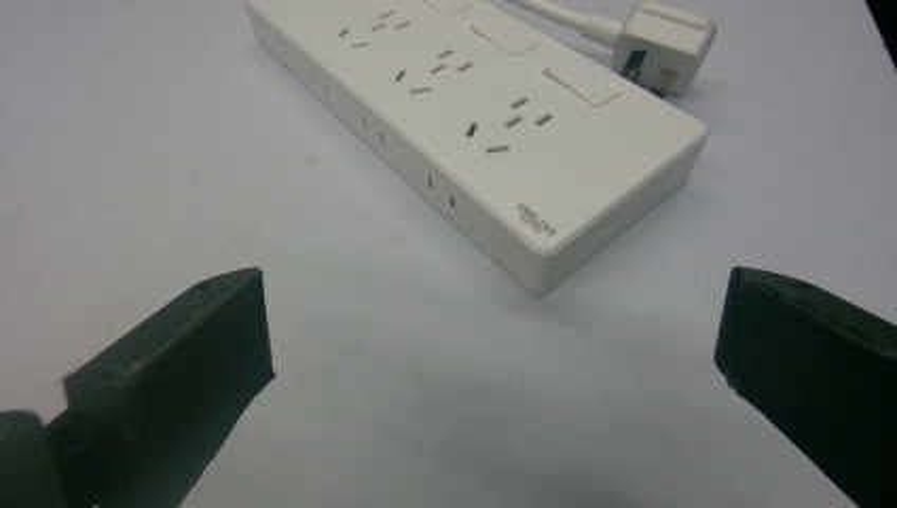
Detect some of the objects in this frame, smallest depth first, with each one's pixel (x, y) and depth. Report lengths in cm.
white power strip: [536, 151]; 15.8 cm
white power plug: [661, 47]; 18.5 cm

